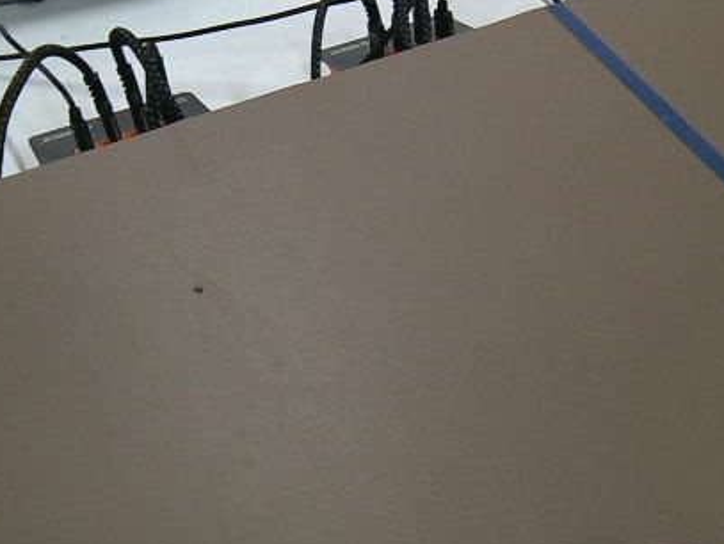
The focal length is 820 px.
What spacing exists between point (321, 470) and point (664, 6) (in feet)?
0.967

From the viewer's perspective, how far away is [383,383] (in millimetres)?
268

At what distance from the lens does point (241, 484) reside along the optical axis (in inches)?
9.55

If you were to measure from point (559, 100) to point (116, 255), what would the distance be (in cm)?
19.8

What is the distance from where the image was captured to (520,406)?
10.53 inches

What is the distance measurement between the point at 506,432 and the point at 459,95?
15.9 cm

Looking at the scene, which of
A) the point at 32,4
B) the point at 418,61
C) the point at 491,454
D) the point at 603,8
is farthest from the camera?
the point at 32,4

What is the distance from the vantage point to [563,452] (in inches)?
10.18

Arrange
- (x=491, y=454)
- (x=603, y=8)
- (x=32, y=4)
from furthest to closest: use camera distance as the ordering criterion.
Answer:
(x=32, y=4) > (x=603, y=8) > (x=491, y=454)

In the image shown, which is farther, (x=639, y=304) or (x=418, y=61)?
(x=418, y=61)

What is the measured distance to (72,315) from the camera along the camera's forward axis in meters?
0.273

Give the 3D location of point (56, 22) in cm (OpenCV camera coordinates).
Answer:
(-19.5, -15.9, 52.7)

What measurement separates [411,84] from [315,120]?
0.157 feet

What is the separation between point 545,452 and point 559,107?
164mm

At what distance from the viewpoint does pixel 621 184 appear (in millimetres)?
332

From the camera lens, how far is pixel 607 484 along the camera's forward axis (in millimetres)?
253

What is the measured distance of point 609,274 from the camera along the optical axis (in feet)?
0.997

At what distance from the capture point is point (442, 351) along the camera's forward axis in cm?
27.7

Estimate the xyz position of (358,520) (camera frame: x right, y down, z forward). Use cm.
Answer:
(-0.1, 7.3, 24.0)

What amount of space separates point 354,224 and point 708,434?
0.141 m

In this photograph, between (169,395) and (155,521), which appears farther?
(169,395)

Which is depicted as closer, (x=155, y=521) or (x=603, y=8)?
(x=155, y=521)

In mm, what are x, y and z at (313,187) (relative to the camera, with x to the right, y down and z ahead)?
(-19, -32, 317)
